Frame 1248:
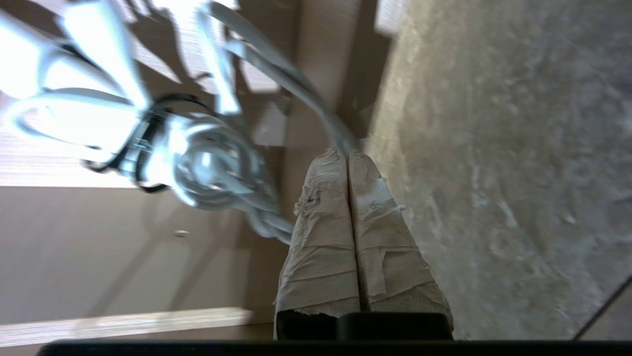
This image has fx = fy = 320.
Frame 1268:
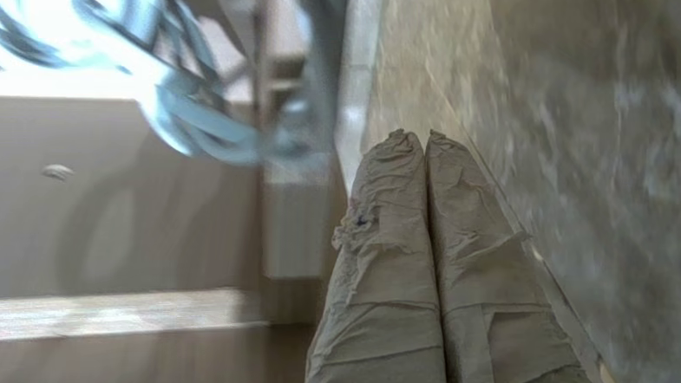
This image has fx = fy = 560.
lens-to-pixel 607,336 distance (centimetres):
20.5
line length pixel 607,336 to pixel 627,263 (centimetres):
3.1
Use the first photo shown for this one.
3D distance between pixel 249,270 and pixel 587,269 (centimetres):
19.9
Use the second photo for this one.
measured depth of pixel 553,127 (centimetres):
24.1
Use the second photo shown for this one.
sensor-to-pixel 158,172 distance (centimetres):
24.1
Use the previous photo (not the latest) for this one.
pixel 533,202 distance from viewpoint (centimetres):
18.5
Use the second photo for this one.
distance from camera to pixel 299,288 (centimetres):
19.7
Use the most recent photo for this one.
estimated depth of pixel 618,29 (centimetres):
19.7
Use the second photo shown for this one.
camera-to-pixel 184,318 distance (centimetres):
20.3
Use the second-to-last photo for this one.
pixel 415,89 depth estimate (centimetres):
31.0
